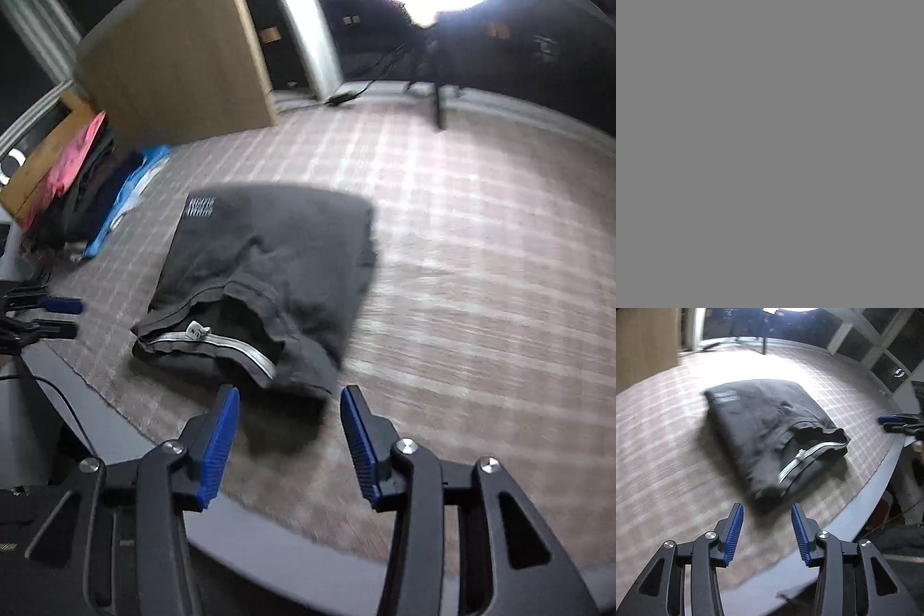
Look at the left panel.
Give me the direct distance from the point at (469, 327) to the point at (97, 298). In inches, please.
~20.8 in
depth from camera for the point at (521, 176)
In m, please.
~0.278 m
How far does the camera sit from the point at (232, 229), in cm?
~29.3 cm
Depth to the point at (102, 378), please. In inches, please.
~12.4 in
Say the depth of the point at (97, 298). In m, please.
~0.402 m
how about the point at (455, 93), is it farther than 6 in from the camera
Yep
